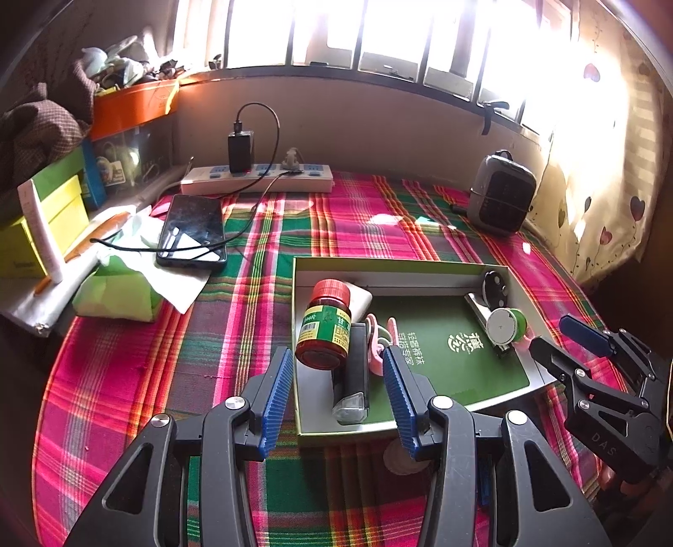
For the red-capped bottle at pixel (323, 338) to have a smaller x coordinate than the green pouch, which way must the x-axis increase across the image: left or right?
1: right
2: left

2

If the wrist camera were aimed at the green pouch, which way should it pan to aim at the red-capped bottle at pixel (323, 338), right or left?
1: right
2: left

1

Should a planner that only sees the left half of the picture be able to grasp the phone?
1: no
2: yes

2

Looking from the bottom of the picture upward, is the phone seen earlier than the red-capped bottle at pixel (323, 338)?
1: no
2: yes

1

